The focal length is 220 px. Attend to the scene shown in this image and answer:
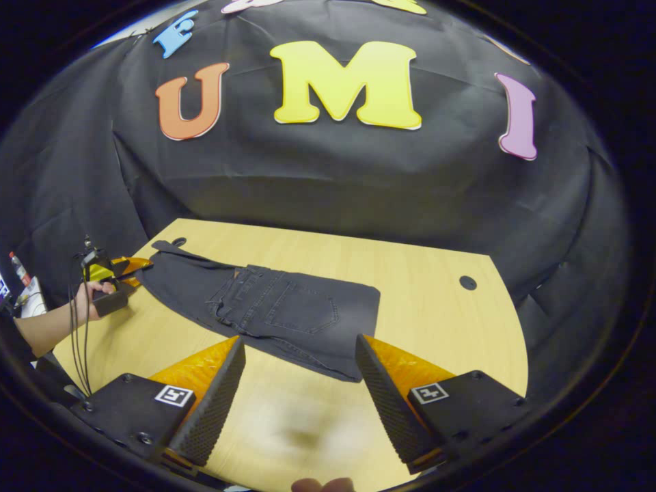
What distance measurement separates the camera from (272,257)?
1.801 feet

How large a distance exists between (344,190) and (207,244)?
43.5 cm

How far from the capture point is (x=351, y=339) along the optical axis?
1.132ft

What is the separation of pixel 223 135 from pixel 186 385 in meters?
0.649

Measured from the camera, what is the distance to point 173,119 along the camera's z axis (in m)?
0.460

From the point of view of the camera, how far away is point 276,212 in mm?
629

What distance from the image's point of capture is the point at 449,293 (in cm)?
45.9

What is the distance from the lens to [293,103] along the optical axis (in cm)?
43.3

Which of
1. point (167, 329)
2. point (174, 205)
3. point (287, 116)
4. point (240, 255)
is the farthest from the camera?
point (174, 205)

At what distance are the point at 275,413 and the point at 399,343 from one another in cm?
25.8

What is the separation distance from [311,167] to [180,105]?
506mm

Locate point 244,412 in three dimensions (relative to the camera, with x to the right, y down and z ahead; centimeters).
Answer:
(-11.8, 29.6, 22.7)

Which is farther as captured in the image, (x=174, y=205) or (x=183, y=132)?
(x=174, y=205)

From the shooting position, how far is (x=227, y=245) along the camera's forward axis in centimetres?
58.2

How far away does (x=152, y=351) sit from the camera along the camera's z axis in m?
0.281

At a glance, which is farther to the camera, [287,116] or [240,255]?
[240,255]

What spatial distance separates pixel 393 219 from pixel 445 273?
21.8 centimetres

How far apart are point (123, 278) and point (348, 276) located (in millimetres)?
587

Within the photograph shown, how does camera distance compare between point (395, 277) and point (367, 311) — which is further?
point (395, 277)

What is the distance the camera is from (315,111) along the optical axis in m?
0.441

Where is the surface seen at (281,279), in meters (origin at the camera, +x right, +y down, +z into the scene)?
(-0.096, 0.081, 0.448)

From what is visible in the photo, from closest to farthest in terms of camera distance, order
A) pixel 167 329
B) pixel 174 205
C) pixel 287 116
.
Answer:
1. pixel 167 329
2. pixel 287 116
3. pixel 174 205

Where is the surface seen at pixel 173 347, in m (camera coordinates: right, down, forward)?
(-0.293, 0.225, 0.301)
